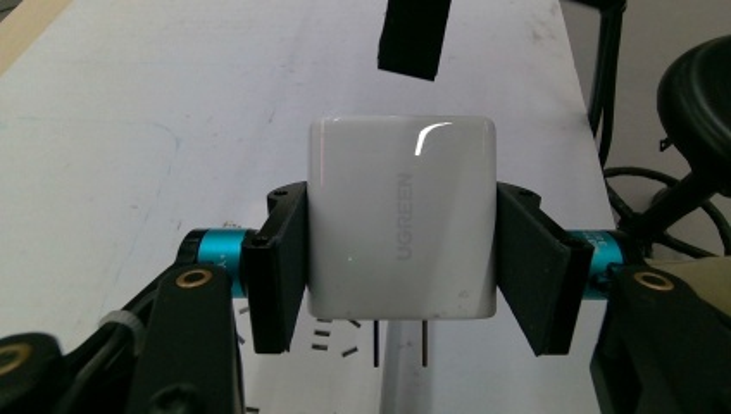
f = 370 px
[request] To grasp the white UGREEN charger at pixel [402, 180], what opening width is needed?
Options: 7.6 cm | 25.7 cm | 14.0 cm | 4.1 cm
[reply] 4.1 cm
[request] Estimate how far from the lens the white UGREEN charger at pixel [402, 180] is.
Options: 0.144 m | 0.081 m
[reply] 0.081 m
